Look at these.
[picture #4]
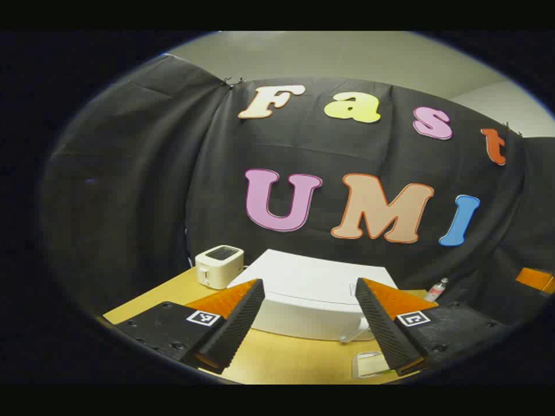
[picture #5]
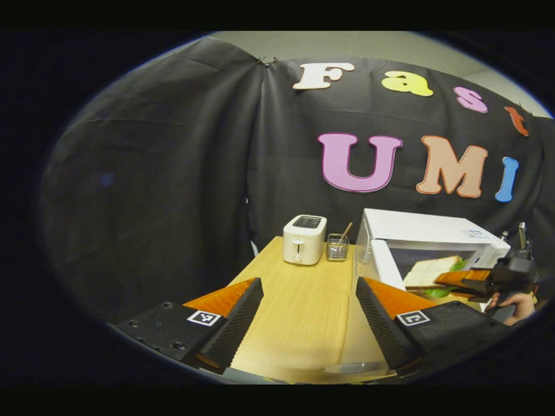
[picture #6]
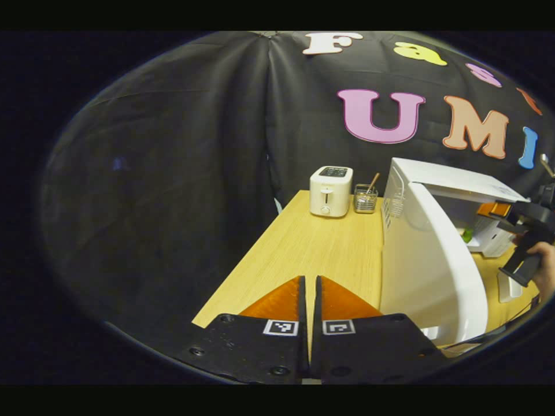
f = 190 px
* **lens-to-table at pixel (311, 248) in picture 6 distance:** 47.4 cm
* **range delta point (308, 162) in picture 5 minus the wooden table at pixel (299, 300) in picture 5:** 30.3 cm
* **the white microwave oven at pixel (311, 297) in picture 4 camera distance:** 37.8 cm
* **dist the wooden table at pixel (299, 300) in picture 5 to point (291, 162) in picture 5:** 60.0 cm
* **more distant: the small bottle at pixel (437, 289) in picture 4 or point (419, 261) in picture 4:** Point (419, 261) in picture 4
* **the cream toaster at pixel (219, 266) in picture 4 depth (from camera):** 59.2 cm
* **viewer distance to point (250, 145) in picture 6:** 70.3 cm
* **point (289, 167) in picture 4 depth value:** 70.6 cm
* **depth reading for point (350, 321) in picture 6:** 6.5 cm
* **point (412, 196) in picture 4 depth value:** 54.4 cm
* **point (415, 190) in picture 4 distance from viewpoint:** 53.6 cm
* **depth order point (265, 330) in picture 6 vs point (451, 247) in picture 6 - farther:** Point (451, 247) in picture 6
